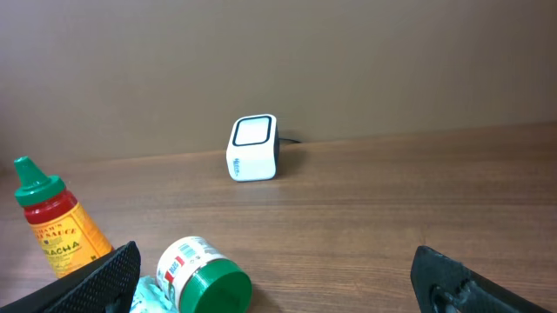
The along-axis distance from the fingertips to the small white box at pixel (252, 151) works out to 15 inches.
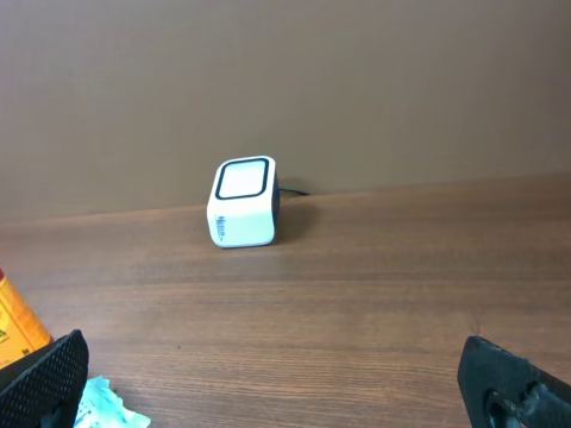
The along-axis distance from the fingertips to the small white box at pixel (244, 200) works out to 16 inches.
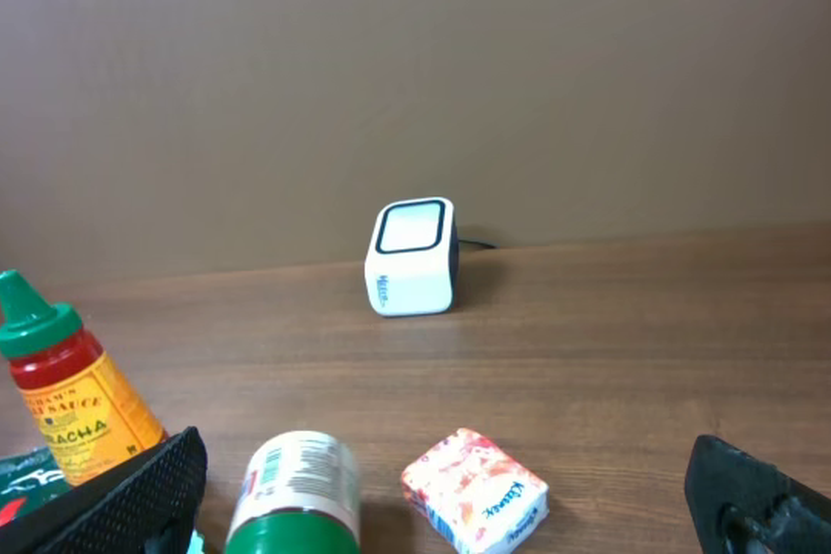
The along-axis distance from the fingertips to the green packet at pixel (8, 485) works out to 8 inches.
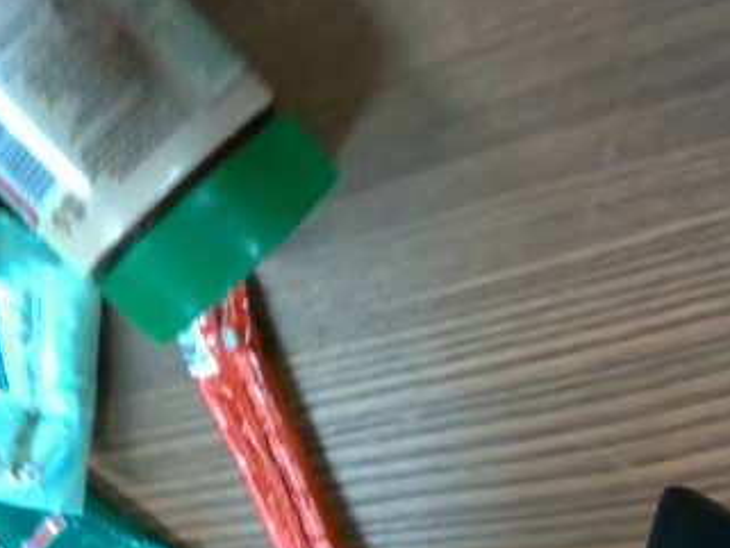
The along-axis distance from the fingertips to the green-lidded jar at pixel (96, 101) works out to 3 inches.
